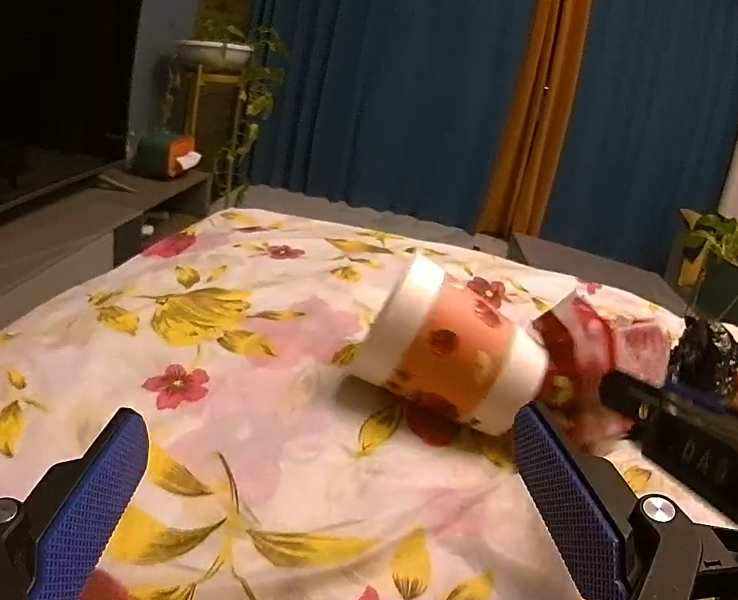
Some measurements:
> ok so the point at <184, 20> and the point at <231, 417>, which one is further away from the camera in this shot
The point at <184, 20>.
> Which sits in front relative to the camera, the point at <332, 80> or the point at <45, 75>?
The point at <45, 75>.
> the point at <121, 66> further than 2.2 m from cam
(yes/no)
No.
